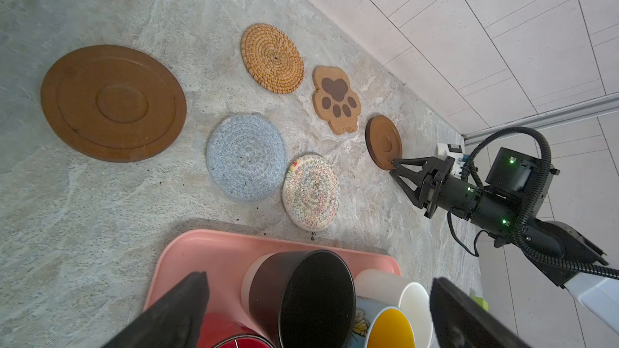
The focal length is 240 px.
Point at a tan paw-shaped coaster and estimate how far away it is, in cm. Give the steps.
Location: (335, 99)
Endpoints: (329, 67), (343, 133)
Apparent span = √((343 - 329)² + (133 - 67)²) = 67 px
Physical span ≈ 12.0 cm
Depth = focal length × physical span / apparent span = 240 × 12.0 / 67 = 43.0 cm
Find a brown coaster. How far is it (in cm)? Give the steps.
Location: (111, 94)
Endpoints: (113, 45), (113, 161)
Apparent span = 161 - 45 = 116 px
Physical span ≈ 11.1 cm
Depth = focal length × physical span / apparent span = 240 × 11.1 / 116 = 23.0 cm
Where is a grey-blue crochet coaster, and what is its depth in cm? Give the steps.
Location: (246, 150)
Endpoints: (246, 114), (246, 200)
Apparent span = 200 - 114 = 86 px
Physical span ≈ 10.4 cm
Depth = focal length × physical span / apparent span = 240 × 10.4 / 86 = 29.0 cm
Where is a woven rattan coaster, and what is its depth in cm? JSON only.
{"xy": [272, 60], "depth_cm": 37.2}
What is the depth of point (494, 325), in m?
0.066
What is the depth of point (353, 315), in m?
0.234
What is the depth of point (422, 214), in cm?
54.8
